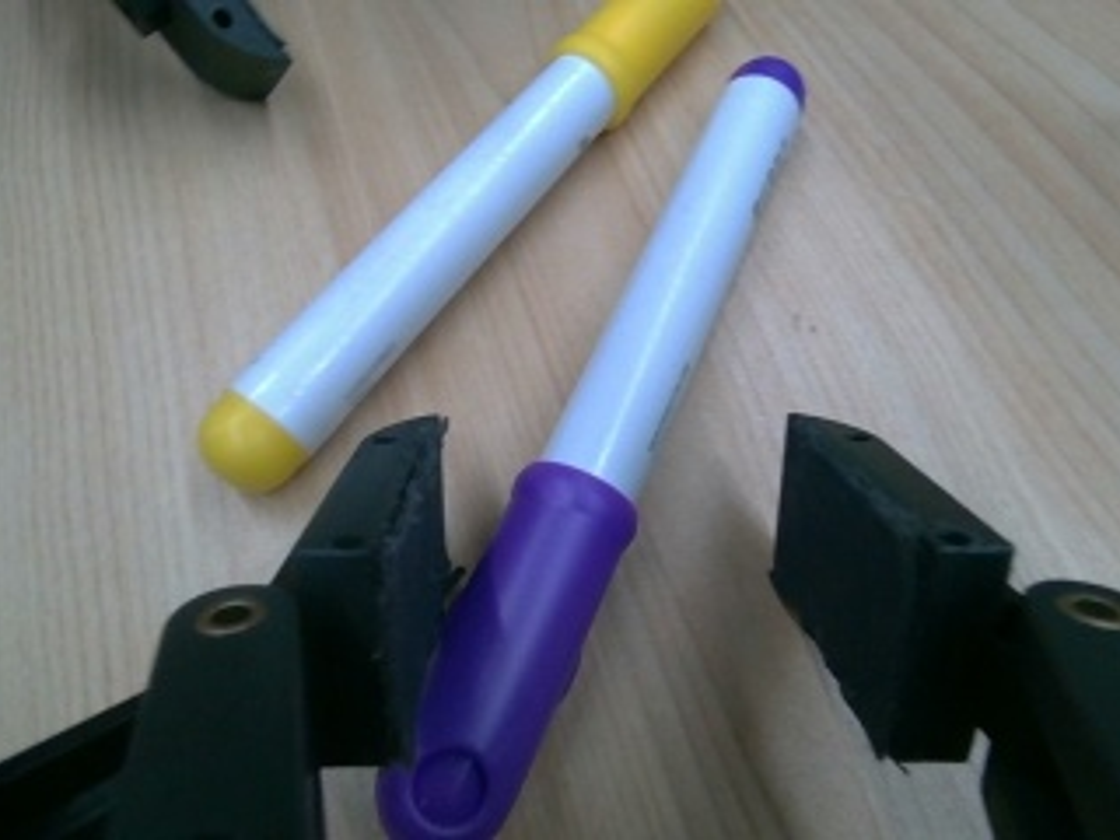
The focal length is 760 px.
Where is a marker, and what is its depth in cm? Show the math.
Location: (274, 418)
Edges: (421, 195), (485, 255)
Size in pixels = sqrt((485 - 421)**2 + (255 - 195)**2) = 88 px
Actual size ~ 1.3 cm
Distance = focal length * actual size / size in pixels = 760 * 1.3 / 88 = 11.2 cm
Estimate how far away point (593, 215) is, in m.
0.14
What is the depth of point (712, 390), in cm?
12.0
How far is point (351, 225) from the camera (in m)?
0.14
